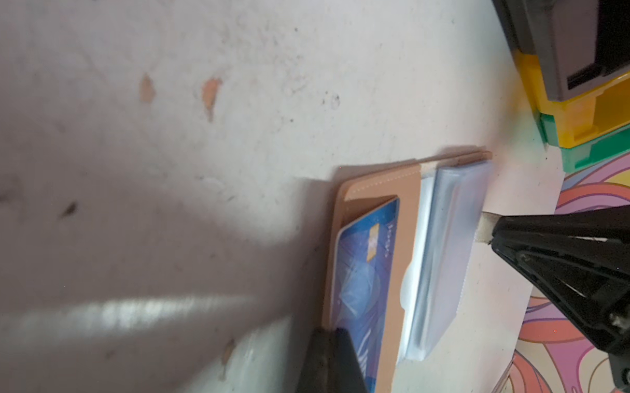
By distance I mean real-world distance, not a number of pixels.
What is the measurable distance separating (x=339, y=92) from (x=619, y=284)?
0.183m

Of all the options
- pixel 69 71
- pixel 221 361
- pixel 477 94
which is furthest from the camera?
pixel 477 94

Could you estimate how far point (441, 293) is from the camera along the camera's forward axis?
0.183m

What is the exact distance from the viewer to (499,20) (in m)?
0.176

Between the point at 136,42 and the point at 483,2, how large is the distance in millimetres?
157

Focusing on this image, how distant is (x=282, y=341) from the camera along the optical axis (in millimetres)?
113

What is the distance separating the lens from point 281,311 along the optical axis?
108 millimetres

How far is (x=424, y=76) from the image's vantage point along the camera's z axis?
0.416 feet

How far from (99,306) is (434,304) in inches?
6.02

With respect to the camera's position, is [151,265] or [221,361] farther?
[221,361]

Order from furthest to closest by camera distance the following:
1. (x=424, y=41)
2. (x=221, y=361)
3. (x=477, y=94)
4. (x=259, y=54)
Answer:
1. (x=477, y=94)
2. (x=424, y=41)
3. (x=221, y=361)
4. (x=259, y=54)

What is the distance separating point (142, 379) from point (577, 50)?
216 millimetres

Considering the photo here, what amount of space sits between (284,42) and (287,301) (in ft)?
0.229

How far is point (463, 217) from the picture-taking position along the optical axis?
186 mm

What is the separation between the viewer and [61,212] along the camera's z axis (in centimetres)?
5.7

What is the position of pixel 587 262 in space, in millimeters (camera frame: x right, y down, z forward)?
(139, 31, 177)

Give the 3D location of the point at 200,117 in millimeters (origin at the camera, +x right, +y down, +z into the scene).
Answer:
(-22, -15, 68)

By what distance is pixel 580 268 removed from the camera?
179mm

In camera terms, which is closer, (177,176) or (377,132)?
(177,176)

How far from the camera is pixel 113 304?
6.9cm

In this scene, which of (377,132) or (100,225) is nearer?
(100,225)

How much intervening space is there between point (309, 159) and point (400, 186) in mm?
47

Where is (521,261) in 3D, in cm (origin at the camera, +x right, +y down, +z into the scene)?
(11.8, 3.4, 19.8)
